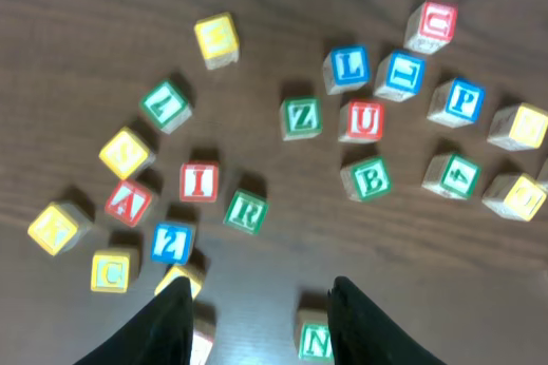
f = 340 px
Q1. Sighting down the gripper, is the yellow block at x=214, y=29 within 4.5 centimetres of that line? True or false?
A1. false

Q2. How far does the cube at x=430, y=29 sit to either side of the jaws? Reply in plain English.
A2. Something like 14.9 centimetres to the right.

Q3. Would moving the gripper 42 centimetres in its pointing direction leave it still before the cube at x=430, y=29? True or false?
A3. false

Q4. Depth reading at the yellow block at x=214, y=29? Reply in plain English.
A4. 28.5 centimetres from the camera.

